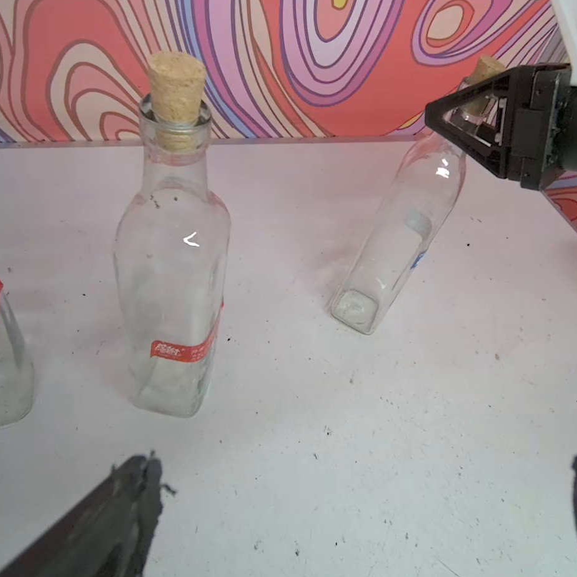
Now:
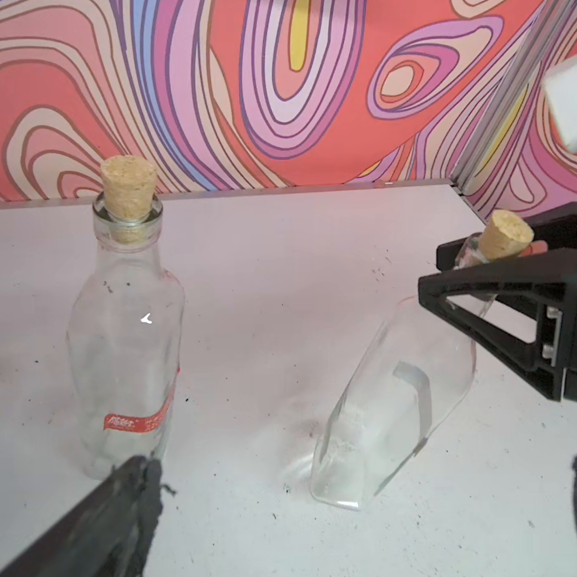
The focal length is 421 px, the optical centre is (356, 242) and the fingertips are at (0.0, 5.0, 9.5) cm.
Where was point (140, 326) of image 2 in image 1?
[187, 248]
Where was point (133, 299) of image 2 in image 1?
[180, 216]
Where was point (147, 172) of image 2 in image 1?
[196, 70]
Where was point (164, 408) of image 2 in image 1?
[209, 340]
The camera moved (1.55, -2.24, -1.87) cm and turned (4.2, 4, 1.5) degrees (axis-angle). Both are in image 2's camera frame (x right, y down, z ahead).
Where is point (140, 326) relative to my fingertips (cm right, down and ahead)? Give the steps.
Match in image 1: (187, 248)
Lens distortion: small, but non-square pixels can throw off triangulation
Depth ≈ 23.0 cm
Right of the camera ≈ -11.9 cm
Down from the camera ≈ 4.3 cm
From the fingertips = (right, down, depth) − fingertips = (-11.9, 4.3, 23.0) − (0.0, 5.0, 9.5) = (-11.9, -0.7, 13.5) cm
Between the fingers? no
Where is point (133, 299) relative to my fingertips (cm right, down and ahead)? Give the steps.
Match in image 1: (180, 216)
Lens distortion: small, but non-square pixels can throw off triangulation
Depth ≈ 22.2 cm
Right of the camera = (x − centre x) × depth ÷ focal length = (133 − 356) × 22.2 ÷ 421 = -11.8 cm
Down from the camera = (y − centre y) × depth ÷ focal length = (299 − 242) × 22.2 ÷ 421 = 3.0 cm
From the fingertips = (right, down, depth) − fingertips = (-11.8, 3.0, 22.2) − (0.0, 5.0, 9.5) = (-11.8, -2.0, 12.7) cm
Between the fingers? no
